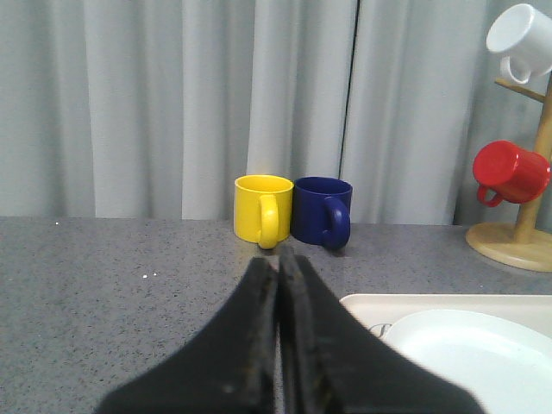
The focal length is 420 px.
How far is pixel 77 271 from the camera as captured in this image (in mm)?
526

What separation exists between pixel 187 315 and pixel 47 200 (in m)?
0.40

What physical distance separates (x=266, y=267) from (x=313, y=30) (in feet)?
1.90

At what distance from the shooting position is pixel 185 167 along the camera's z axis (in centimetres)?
67.9

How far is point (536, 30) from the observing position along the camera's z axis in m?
0.49

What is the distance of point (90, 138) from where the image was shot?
67.1 centimetres

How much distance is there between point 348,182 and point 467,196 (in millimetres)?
214

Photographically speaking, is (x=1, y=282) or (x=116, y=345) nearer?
(x=116, y=345)

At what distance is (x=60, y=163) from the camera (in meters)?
0.70

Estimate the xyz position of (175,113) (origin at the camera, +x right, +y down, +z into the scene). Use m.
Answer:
(-0.162, -0.119, 0.678)

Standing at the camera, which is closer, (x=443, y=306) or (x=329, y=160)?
(x=443, y=306)

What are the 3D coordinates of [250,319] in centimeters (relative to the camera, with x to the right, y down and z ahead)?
(-0.5, 2.6, 8.4)

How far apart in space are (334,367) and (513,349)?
0.43m

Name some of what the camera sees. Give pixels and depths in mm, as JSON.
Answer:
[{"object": "tray", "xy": [388, 304], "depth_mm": 476}]

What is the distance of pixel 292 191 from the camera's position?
631 mm

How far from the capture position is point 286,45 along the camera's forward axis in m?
0.64

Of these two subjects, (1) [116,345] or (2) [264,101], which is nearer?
(1) [116,345]

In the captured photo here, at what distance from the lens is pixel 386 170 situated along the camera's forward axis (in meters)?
0.71
